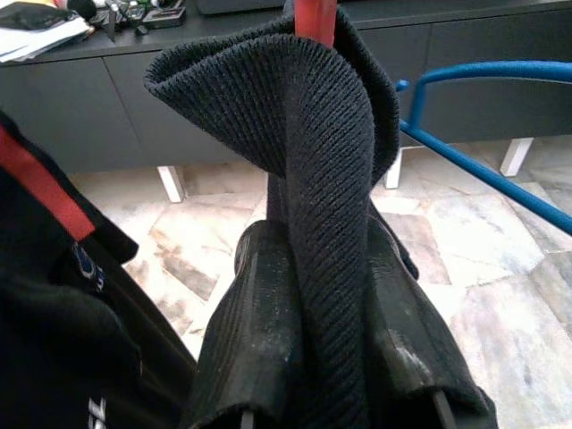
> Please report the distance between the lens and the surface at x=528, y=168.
About 123.1 cm.
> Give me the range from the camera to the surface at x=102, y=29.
About 94.8 cm.
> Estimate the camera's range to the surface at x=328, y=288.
About 6.1 cm.
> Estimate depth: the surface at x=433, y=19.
About 81.1 cm.
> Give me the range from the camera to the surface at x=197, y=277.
About 104.0 cm.
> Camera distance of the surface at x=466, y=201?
About 114.7 cm.
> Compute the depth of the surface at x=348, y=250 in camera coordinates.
About 6.2 cm.
